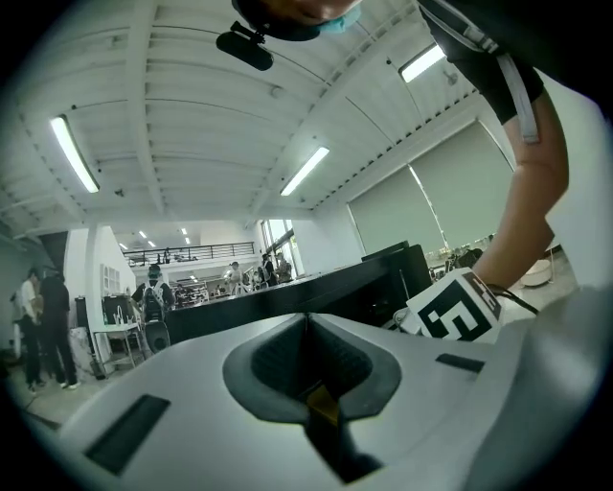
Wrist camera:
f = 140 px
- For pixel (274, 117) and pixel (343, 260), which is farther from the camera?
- Pixel (343, 260)
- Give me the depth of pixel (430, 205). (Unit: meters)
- Around 2.58m
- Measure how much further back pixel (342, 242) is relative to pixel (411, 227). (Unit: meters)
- Around 1.28m
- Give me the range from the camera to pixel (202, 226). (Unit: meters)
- Around 3.95m
